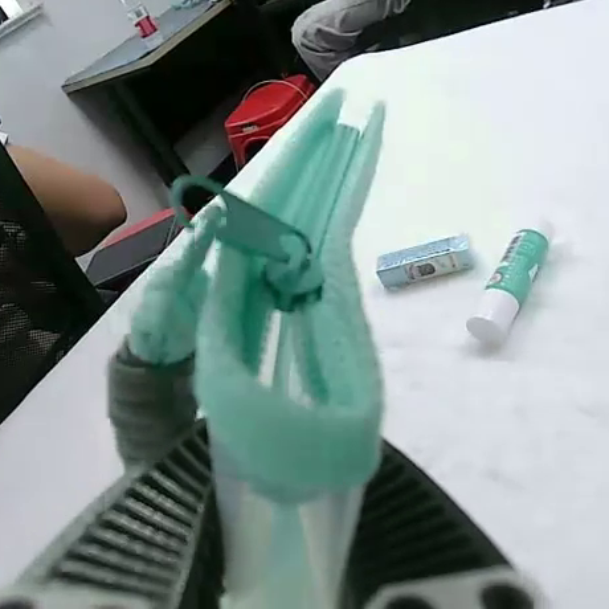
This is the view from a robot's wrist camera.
1. What does the small pale blue box measure lengthwise? No need to be exact. Spell it out.
Six centimetres
2. 0.9 centimetres wide hole, the small pale blue box pass or not
Reply YES or NO.
NO
3. dist the small pale blue box at (424, 261) to the glue stick at (511, 283)? No need to be exact. Spell it out.
Six centimetres
